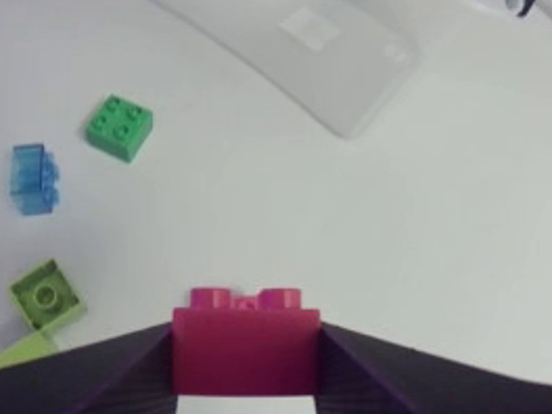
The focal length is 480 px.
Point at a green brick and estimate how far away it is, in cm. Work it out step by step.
Location: (120, 120)
Endpoints: (106, 152), (131, 103)
Size in pixels = sqrt((131 - 106)**2 + (152 - 103)**2) = 55 px
Real size ~ 3.4 cm
Distance from the camera = focal length * real size / size in pixels = 480 * 3.4 / 55 = 29.7 cm
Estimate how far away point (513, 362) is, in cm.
27.9
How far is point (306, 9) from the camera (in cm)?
37.8
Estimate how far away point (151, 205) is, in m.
0.285
